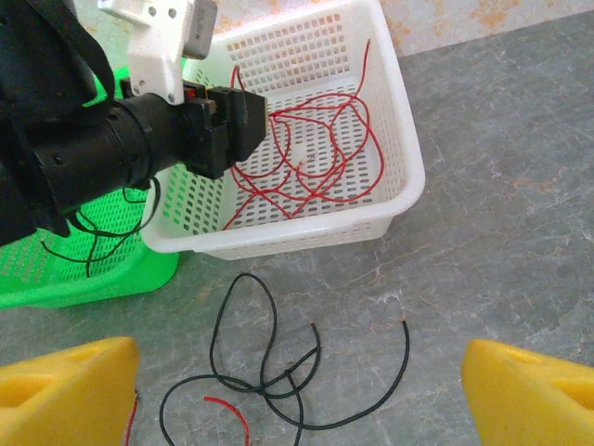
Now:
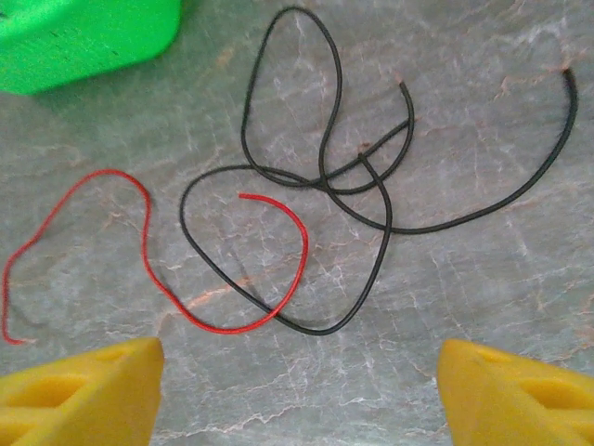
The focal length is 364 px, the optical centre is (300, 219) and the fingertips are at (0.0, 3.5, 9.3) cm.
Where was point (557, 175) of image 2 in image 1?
[404, 388]
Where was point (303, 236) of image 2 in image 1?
[246, 431]
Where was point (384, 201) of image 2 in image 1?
[300, 404]
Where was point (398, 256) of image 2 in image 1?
out of view
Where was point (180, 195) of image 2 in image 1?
[161, 396]
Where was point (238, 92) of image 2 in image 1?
[211, 319]
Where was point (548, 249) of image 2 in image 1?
[402, 442]
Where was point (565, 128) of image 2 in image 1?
[405, 357]
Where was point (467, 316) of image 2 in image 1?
out of view
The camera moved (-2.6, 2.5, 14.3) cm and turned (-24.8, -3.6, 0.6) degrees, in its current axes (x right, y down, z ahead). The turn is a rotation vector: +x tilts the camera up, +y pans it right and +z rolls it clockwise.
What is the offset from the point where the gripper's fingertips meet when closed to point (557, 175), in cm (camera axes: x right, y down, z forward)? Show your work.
In image 1: (404, 388)
Lens distortion: small
Corrected for the turn = (404, 388) rotated by (24.8, 3.6, -0.6) degrees = (419, 220)
Disparity in x = 419 − 557 = -138 px
Pixels from centre = 419 − 300 = 119 px
Depth = (focal length × move right − pixels from centre × move ahead) ÷ disparity = (364 × (-2.6) − 119 × 14.3) ÷ (-138) = (-946.4 − 1701.7) ÷ (-138) = -2648.1 ÷ (-138) = 19.2 cm
Right of the camera ≈ 13.7 cm
Down from the camera ≈ -2.4 cm
From the fingertips = (right, down, depth) − fingertips = (13.7, -2.4, 19.2) − (0.0, 3.5, 9.3) = (13.7, -5.9, 9.9) cm
Between the fingers? no
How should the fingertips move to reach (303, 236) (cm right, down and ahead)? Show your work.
In image 1: (246, 431)
Lens distortion: small
Corrected for the turn = (246, 431) rotated by (24.8, 3.6, -0.6) degrees = (276, 253)
Disparity in x = 276 − 303 = -27 px
Pixels from centre = 276 − 300 = -24 px
Depth = (focal length × move right − pixels from centre × move ahead) ÷ disparity = (364 × (-2.6) − (-24) × 14.3) ÷ (-27) = (-946.4 − (-343.2)) ÷ (-27) = -603.2 ÷ (-27) = 22.3 cm
Right of the camera = (x − centre x) × depth ÷ focal length = (303 − 300) × 22.3 ÷ 364 = 0.2 cm
Down from the camera = (y − centre y) × depth ÷ focal length = (236 − 219) × 22.3 ÷ 364 = 1.0 cm
From the fingertips = (right, down, depth) − fingertips = (0.2, 1.0, 22.3) − (0.0, 3.5, 9.3) = (0.2, -2.5, 13.0) cm
Between the fingers? no
